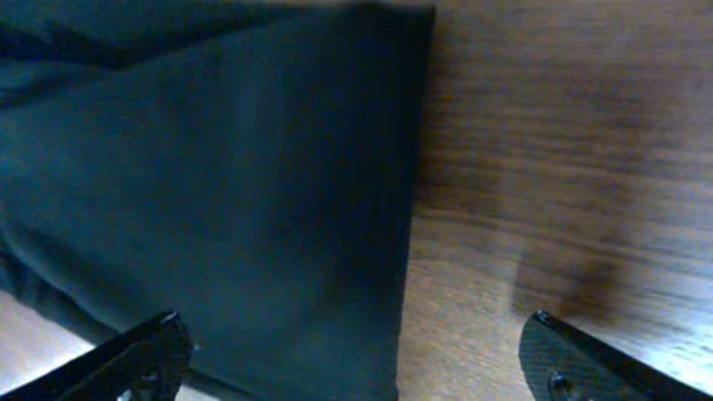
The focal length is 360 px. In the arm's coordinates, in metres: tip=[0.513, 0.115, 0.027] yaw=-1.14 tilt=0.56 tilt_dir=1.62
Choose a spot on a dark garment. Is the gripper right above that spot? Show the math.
Dark garment: at (208, 118)
Where the gripper would land: (404, 281)
Error right in the picture ~ -0.082 m
Error up in the picture ~ 0.054 m
Picture right, in the arm's axes = (cos(yaw), sin(yaw)) = (cos(-1.14), sin(-1.14)) = (0.418, -0.909)
Picture up, in the arm's axes = (-sin(yaw), cos(yaw)) = (0.909, 0.418)
Move = error right * picture right + error up * picture up = -0.082 * (0.418, -0.909) + 0.054 * (0.909, 0.418) = (0.015, 0.097) m
Target = tip + move = (0.513, 0.115) + (0.015, 0.097) = (0.528, 0.212) m
Length of the move = sqrt(0.015**2 + 0.097**2) = 0.098 m
Lined up (within 0.02 m)? 0.098 >= 0.02, so no
